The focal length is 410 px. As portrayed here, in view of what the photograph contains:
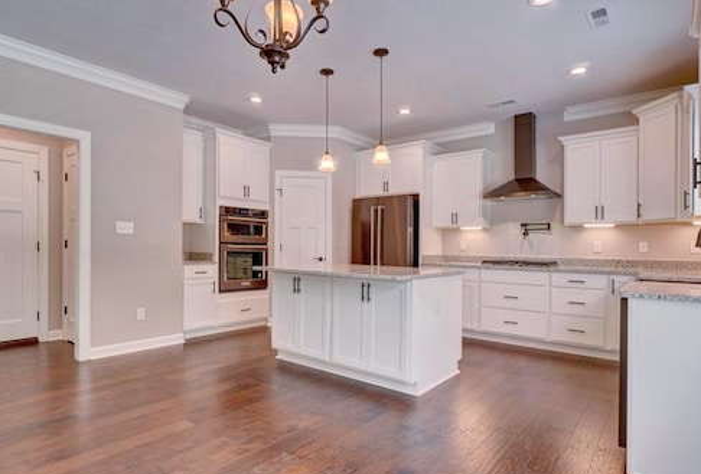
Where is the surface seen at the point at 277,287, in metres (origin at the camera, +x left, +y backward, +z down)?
(0.71, -3.93, 0.49)

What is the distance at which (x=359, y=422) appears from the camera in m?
2.56

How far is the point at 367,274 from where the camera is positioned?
3.04 metres

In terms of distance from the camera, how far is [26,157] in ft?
15.2

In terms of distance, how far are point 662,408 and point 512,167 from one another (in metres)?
3.82

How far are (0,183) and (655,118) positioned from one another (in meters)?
6.83

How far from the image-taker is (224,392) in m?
3.04

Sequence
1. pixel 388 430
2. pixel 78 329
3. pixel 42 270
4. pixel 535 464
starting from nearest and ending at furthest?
pixel 535 464 < pixel 388 430 < pixel 78 329 < pixel 42 270

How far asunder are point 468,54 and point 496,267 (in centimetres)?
243

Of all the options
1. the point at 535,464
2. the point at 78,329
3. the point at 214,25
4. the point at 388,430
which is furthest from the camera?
the point at 78,329

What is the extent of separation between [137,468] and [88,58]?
347 centimetres

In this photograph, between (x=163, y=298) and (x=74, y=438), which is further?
(x=163, y=298)

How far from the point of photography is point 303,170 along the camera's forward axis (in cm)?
577

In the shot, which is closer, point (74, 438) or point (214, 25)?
point (74, 438)

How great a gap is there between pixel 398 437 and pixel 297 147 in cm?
434

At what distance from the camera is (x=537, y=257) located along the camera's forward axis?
513cm

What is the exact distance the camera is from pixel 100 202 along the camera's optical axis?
394 cm

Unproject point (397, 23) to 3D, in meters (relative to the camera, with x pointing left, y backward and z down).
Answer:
(-0.34, -3.02, -1.57)

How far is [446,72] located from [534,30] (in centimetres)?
90

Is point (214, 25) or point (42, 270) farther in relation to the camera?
point (42, 270)

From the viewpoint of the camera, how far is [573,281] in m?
4.34

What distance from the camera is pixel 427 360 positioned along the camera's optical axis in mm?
3181

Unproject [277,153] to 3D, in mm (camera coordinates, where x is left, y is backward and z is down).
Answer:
(1029, -5740, -1175)
